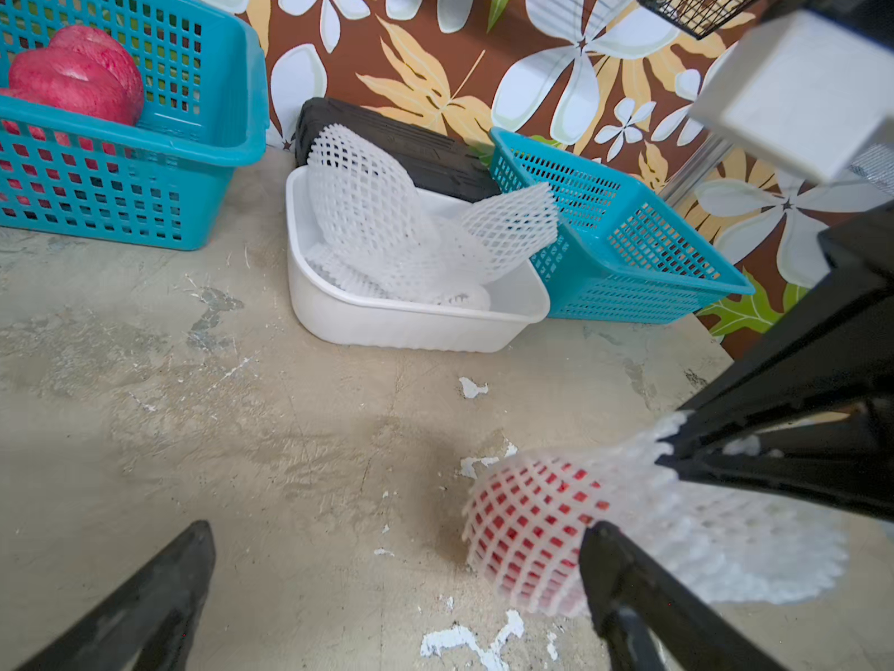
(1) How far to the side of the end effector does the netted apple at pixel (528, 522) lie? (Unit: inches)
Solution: right: 2.2 in
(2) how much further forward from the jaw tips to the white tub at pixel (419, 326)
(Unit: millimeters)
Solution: 205 mm
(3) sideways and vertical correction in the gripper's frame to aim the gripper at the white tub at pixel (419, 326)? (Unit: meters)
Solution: right: 0.015 m, then down: 0.043 m
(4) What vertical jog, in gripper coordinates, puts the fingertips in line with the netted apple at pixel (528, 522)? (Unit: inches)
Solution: down: 2.2 in
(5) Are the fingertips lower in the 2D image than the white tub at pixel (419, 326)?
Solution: yes
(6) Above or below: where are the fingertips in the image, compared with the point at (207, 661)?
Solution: above
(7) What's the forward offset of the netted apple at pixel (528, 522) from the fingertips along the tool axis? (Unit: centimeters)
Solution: 5.0 cm
